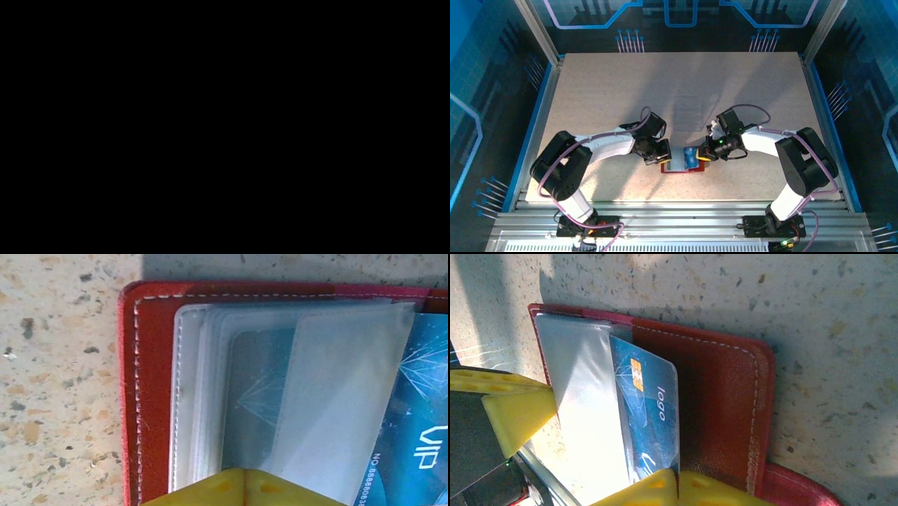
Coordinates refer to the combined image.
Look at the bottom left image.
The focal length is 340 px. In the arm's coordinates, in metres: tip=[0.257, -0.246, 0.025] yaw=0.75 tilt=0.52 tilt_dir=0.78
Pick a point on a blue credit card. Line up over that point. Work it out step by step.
Blue credit card: pixel (434, 416)
Where the gripper would land: (232, 471)
Gap right in the picture ≈ 0.081 m
Gap up in the picture ≈ -0.003 m
Picture right, in the arm's axes = (cos(yaw), sin(yaw)) = (cos(0.75), sin(0.75)) = (0.732, 0.682)
Picture up, in the arm's axes = (-sin(yaw), cos(yaw)) = (-0.682, 0.732)
Move = gap right × picture right + gap up × picture up = 0.081 × (0.732, 0.682) + (-0.003) × (-0.682, 0.732) = (0.061, 0.053) m
Target = tip + move = (0.257, -0.246) + (0.061, 0.053) = (0.318, -0.193) m
Distance to move = √(0.061² + 0.053²) = 0.081 m
Lined up before the move (within 0.02 m)? 0.081 ≥ 0.02, so no
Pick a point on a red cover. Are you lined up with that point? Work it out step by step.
Red cover: pixel (149, 399)
Where the gripper would land: (232, 471)
Gap right in the picture ≈ -0.019 m
Gap up in the picture ≈ 0.028 m
Picture right, in the arm's axes = (cos(yaw), sin(yaw)) = (cos(0.75), sin(0.75)) = (0.732, 0.682)
Picture up, in the arm's axes = (-sin(yaw), cos(yaw)) = (-0.682, 0.732)
Move = gap right × picture right + gap up × picture up = -0.019 × (0.732, 0.682) + 0.028 × (-0.682, 0.732) = (-0.033, 0.008) m
Target = tip + move = (0.257, -0.246) + (-0.033, 0.008) = (0.224, -0.238) m
Distance to move = √((-0.033)² + 0.008²) = 0.034 m
Lined up (within 0.02 m)? 0.034 ≥ 0.02, so no
